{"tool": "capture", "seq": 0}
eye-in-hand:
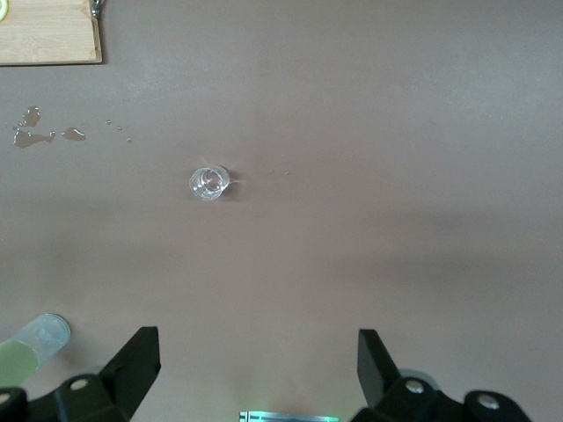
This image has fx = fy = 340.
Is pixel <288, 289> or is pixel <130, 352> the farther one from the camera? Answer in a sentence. Of the pair pixel <288, 289> and pixel <130, 352>, the one farther out is pixel <288, 289>.
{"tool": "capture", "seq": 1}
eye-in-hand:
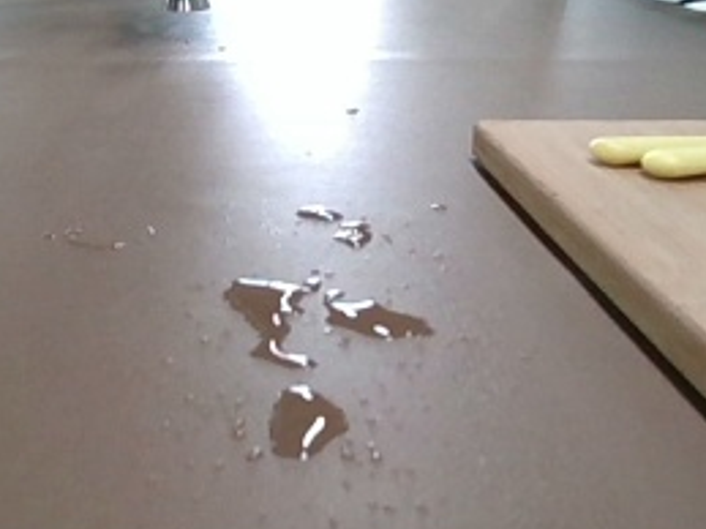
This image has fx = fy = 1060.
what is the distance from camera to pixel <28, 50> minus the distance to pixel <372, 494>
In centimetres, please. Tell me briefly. Depth-wise, pixel <28, 50> exceeds pixel <372, 494> by 60.4 centimetres.
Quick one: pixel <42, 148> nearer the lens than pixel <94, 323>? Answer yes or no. No
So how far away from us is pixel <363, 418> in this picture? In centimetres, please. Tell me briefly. The scene depth at pixel <363, 418> is 27.8 centimetres.
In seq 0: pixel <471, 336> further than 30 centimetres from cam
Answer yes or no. Yes
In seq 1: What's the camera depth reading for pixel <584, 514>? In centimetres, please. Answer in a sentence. The distance from the camera to pixel <584, 514> comes out to 24.1 centimetres.
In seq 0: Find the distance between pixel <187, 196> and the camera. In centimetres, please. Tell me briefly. Pixel <187, 196> has a depth from the camera of 56.7 centimetres.
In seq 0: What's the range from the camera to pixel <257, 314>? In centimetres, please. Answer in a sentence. Seen from the camera, pixel <257, 314> lies at a depth of 61.5 centimetres.
